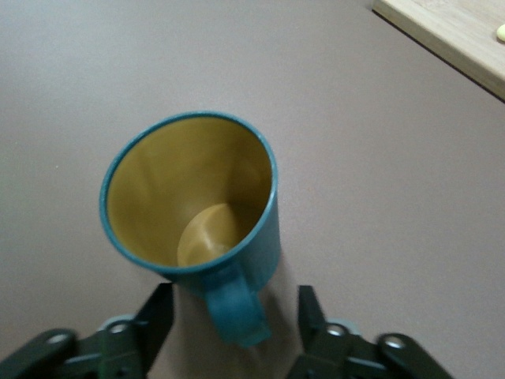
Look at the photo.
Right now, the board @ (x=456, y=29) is 318 mm from the gripper tips.
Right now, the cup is 80 mm from the gripper tips.
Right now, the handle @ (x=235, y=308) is 47 mm from the gripper tips.
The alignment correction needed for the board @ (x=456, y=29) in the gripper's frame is 199 mm right and 204 mm up.
